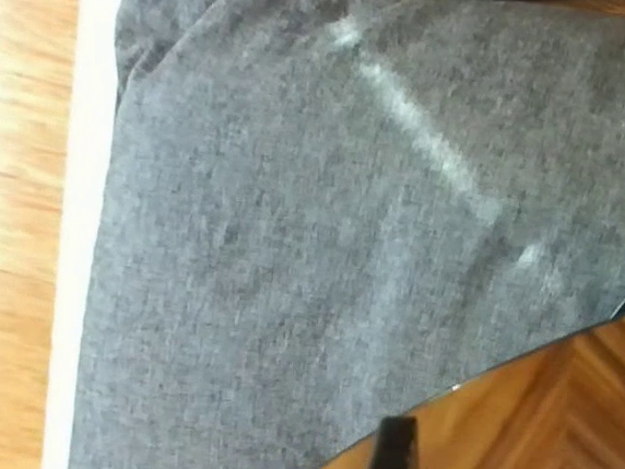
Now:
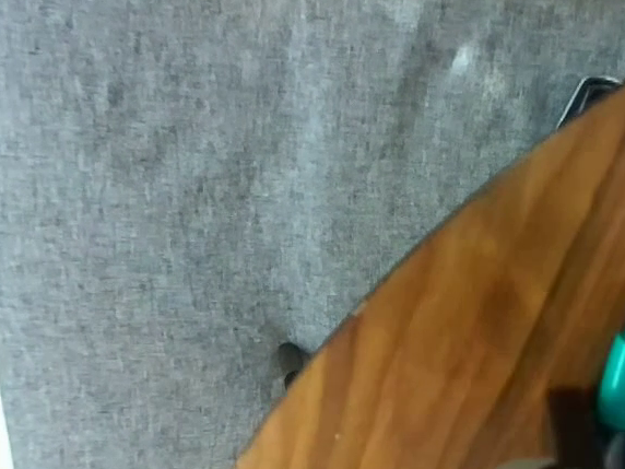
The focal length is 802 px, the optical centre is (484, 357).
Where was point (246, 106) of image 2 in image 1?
[336, 262]
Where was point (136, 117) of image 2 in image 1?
[243, 255]
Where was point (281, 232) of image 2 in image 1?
[342, 372]
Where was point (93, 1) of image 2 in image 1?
[233, 160]
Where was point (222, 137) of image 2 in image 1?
[310, 284]
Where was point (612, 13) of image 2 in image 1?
out of view
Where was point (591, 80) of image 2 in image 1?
out of view
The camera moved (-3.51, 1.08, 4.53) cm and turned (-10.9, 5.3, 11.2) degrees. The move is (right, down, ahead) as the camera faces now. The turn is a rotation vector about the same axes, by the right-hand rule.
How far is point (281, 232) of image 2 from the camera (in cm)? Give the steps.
In image 1: (342, 372)
Lens distortion: small
Corrected for the turn = (342, 372) rotated by (10.9, -5.3, -11.2) degrees = (253, 254)
Parallax in x = 253 − 281 = -28 px
Pixels from centre = 253 − 484 = -231 px
Depth = (focal length × move right − pixels from centre × move ahead) / parallax = (802 × (-3.51) − (-231) × 4.53) / (-28) = (-2815.02 − (-1046.43)) / (-28) = -1768.59 / (-28) = 63.2 cm
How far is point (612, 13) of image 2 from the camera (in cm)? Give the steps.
In image 1: out of view, so can't triangulate
Estimated depth ≈ 56.0 cm
